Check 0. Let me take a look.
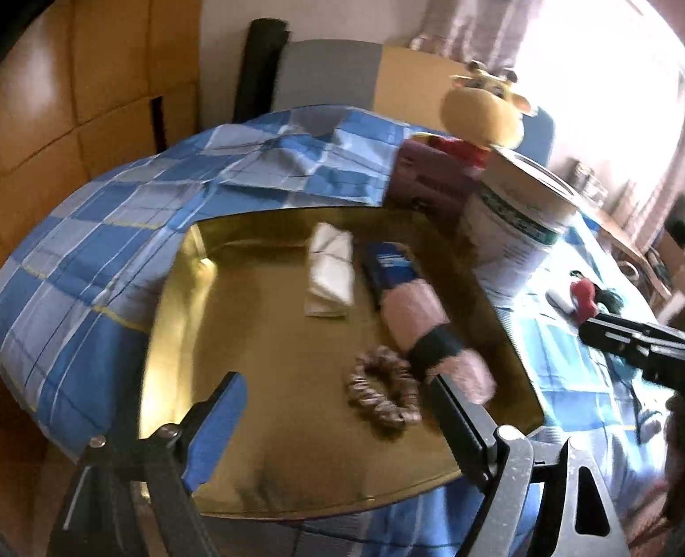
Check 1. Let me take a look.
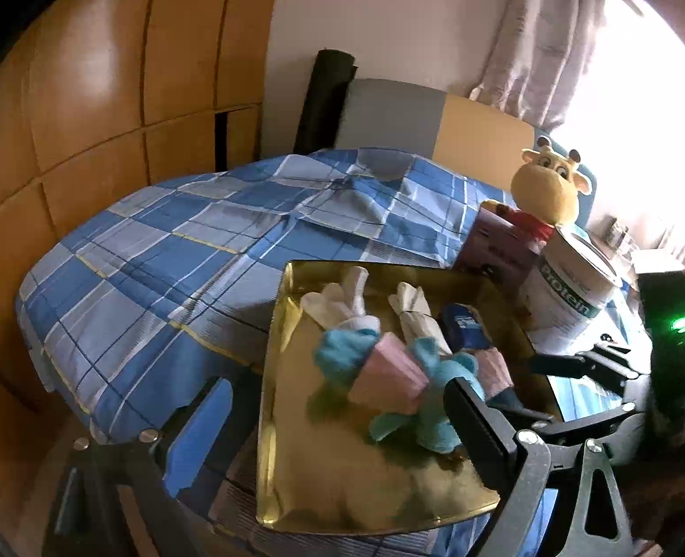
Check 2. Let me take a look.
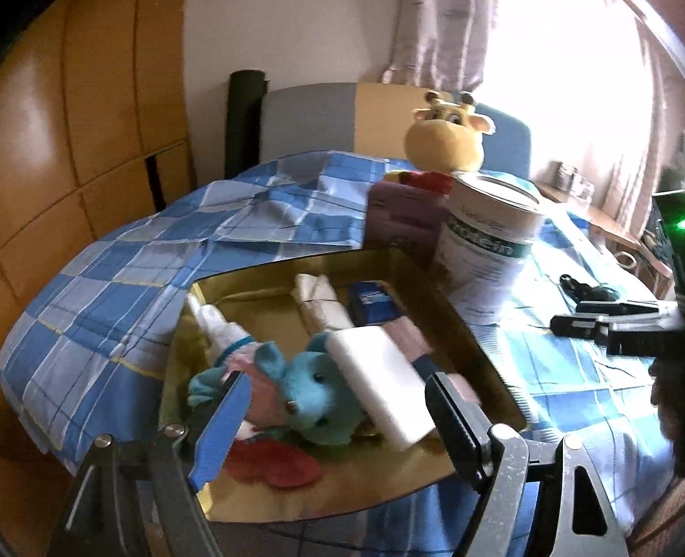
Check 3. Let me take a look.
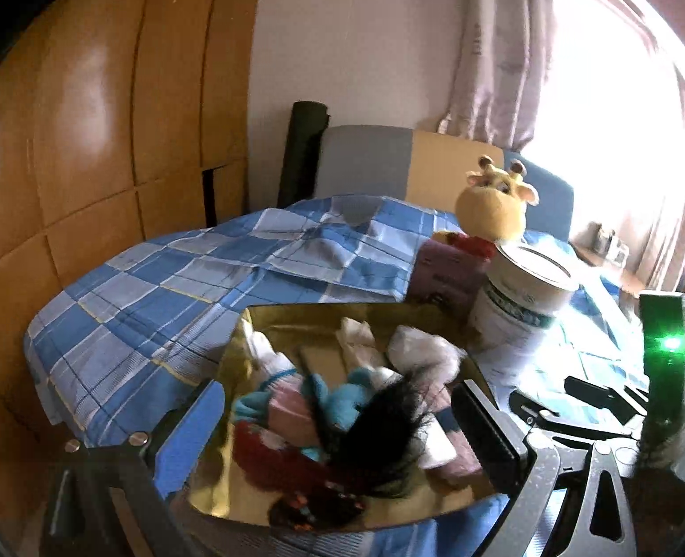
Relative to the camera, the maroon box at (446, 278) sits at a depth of 36.9 cm.
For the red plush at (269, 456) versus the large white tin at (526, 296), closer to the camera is the red plush.
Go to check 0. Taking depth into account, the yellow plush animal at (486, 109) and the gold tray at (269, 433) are 39.0 cm apart.
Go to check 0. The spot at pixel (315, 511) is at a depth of 13.2 cm.
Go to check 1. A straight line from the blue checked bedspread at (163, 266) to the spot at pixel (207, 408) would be 36.1 cm long.
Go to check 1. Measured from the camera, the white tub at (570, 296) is 23.8 cm away.
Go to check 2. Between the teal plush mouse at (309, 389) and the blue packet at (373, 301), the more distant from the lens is the blue packet.
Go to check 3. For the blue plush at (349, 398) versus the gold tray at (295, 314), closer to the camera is the blue plush.
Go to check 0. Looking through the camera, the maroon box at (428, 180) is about 30.7 cm away.
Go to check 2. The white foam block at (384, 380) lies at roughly 17.3 cm from the camera.
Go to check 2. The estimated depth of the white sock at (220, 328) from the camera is 24.5 cm.
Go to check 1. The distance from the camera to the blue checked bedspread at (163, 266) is 35.3 cm.
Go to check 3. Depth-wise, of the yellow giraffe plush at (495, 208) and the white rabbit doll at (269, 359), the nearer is the white rabbit doll.
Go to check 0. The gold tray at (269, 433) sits 17.1 cm from the camera.
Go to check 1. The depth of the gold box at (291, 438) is 20.1 cm.
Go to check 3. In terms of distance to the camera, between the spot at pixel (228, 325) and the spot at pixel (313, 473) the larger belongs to the spot at pixel (228, 325).
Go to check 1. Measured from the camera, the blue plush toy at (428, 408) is 18.2 cm away.
